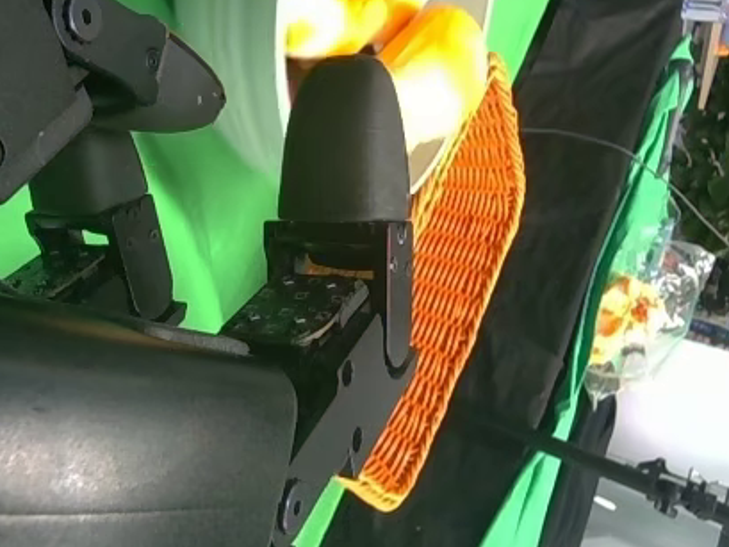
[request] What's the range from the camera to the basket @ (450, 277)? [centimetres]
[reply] 56.8 cm.
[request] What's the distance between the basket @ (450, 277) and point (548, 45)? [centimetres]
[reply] 77.8 cm.
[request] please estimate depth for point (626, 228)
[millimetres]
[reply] 1081 mm.
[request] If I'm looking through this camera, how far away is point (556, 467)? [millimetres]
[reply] 1066 mm.
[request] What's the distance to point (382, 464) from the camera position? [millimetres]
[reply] 517 mm.
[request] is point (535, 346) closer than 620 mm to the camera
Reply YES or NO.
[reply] NO.
